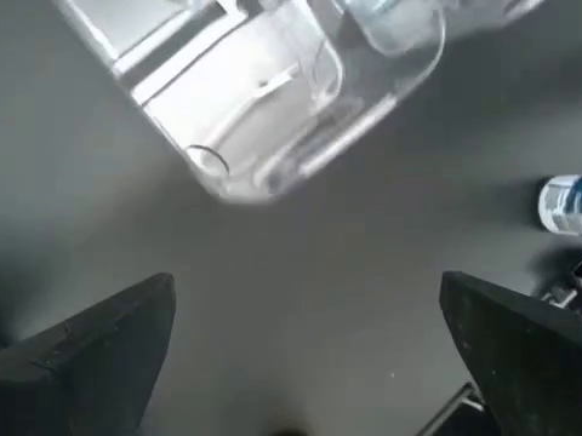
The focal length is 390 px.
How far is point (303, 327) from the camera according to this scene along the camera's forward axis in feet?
1.142

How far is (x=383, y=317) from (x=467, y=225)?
121mm

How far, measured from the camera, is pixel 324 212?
341 mm

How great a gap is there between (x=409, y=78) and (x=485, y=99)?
0.083 meters

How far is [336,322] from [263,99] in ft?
0.670

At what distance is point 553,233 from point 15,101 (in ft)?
1.633

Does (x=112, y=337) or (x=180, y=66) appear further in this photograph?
(x=180, y=66)

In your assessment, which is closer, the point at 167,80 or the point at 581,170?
the point at 167,80

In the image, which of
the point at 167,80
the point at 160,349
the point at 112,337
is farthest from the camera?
the point at 167,80

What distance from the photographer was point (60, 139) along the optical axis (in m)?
0.273

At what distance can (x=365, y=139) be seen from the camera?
34.5 cm

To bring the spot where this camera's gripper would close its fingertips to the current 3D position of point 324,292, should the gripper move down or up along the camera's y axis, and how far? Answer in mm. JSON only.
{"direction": "down", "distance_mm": 46}

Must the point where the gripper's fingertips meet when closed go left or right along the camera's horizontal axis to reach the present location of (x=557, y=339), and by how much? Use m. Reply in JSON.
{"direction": "right", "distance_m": 0.042}

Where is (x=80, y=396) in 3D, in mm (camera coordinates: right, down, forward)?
(-35, 30, 64)

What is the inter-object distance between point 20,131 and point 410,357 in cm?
38.3

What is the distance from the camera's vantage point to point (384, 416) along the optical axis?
15.09 inches

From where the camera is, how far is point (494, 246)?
39.8 centimetres

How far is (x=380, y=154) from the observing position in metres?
0.351

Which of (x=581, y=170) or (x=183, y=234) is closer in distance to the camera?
(x=183, y=234)

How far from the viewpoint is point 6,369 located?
2.11 inches

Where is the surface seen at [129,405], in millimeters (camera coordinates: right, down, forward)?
(-35, 40, 82)

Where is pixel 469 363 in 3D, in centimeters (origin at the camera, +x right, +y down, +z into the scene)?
(4.3, 3.5, 9.6)

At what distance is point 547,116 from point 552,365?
406 mm

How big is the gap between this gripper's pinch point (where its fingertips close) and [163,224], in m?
0.220

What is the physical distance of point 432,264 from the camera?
380mm

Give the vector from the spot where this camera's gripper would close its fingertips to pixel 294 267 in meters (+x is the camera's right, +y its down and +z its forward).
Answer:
(-0.002, 0.022, 0.229)

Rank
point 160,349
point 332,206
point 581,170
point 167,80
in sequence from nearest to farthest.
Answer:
point 160,349 → point 167,80 → point 332,206 → point 581,170
